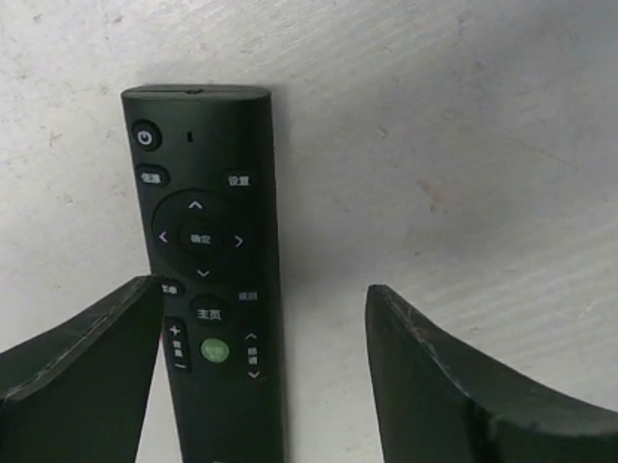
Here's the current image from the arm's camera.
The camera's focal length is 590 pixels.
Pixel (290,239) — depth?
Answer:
0.177 m
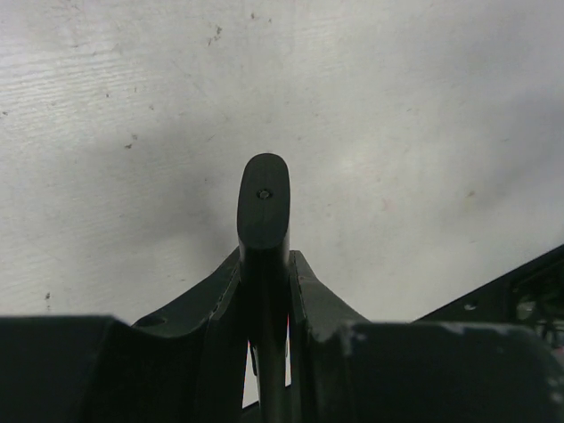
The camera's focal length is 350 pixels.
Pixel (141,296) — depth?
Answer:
0.221 m
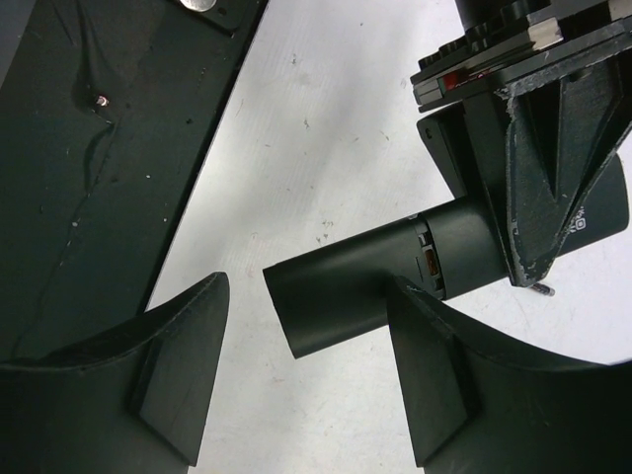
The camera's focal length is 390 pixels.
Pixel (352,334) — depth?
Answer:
0.156 m
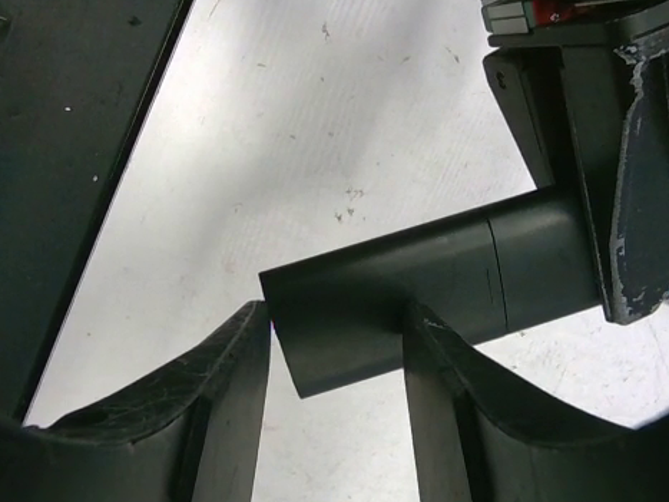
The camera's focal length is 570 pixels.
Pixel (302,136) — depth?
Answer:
0.306 m
